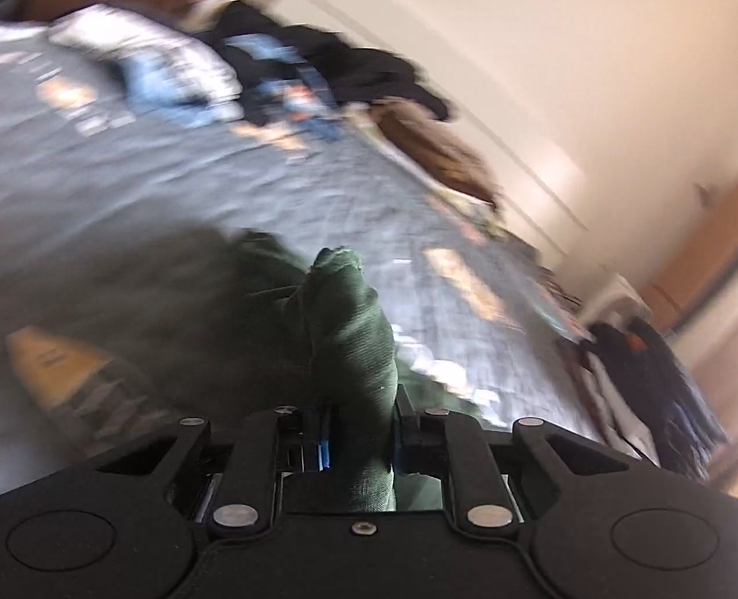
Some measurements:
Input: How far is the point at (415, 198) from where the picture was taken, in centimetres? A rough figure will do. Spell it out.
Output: One hundred eighteen centimetres.
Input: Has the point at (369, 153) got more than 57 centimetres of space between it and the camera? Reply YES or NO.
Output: YES.
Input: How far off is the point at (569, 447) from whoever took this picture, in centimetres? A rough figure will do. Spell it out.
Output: Eight centimetres.
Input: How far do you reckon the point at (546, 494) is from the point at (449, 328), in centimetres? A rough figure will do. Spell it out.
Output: Fifty-seven centimetres.
